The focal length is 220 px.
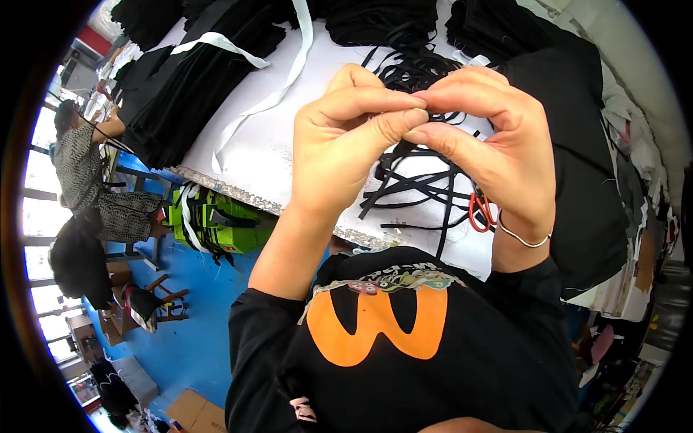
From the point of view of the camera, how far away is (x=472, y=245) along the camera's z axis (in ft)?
1.68

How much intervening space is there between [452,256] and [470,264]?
0.06 metres

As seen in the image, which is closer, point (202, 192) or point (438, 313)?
point (438, 313)

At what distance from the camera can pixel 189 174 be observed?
535 mm

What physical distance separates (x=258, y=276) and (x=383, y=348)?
18.3cm

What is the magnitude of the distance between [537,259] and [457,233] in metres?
0.30

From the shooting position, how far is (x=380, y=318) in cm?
19.7

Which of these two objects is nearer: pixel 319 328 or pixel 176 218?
pixel 319 328

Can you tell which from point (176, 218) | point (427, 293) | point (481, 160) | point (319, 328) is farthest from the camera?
point (176, 218)

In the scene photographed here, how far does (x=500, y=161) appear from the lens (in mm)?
112

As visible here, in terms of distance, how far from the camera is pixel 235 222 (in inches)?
28.31

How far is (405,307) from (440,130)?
0.17 metres

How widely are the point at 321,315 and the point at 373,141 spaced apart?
170mm

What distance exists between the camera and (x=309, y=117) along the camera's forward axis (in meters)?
0.14

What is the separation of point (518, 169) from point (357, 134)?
0.10 metres

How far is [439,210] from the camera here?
0.52 m

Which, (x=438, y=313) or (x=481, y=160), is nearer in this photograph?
(x=481, y=160)

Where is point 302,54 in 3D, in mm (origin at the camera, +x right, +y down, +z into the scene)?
(-191, -512, 541)

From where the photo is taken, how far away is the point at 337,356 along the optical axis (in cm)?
16.9

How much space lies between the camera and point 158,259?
1.42m

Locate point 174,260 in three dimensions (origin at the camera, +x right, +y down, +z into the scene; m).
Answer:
(-1.681, 0.383, 1.408)

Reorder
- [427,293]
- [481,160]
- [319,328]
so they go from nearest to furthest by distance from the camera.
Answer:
1. [481,160]
2. [319,328]
3. [427,293]

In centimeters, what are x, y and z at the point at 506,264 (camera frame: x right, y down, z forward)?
(18.5, 6.1, 23.8)
